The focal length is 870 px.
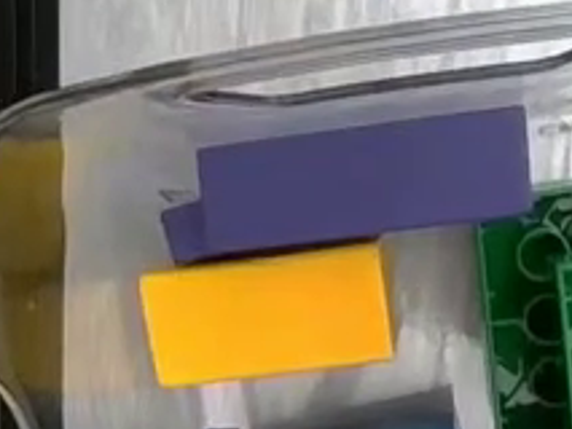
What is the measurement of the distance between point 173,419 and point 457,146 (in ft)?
0.399

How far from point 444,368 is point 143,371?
89mm

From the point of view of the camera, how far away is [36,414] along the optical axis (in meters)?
0.265

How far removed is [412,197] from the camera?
20.0 cm

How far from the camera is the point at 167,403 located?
0.258 metres

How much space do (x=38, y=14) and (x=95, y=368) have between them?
102mm

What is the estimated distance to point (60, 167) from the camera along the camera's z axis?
0.851 ft

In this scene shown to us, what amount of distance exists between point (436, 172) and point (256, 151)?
0.138 ft

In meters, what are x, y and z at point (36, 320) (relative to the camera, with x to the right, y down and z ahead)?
(-0.074, 0.032, 0.263)

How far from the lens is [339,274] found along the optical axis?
0.690 ft

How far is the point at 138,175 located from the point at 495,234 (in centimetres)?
10.3

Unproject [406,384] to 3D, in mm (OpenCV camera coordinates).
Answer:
(35, 49, 245)

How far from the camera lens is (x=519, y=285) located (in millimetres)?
215

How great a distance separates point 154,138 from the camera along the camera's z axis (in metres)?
0.254

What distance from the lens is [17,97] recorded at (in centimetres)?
26.0

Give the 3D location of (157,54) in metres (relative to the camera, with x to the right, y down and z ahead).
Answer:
(-0.035, -0.044, 0.253)

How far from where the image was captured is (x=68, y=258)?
26.1cm
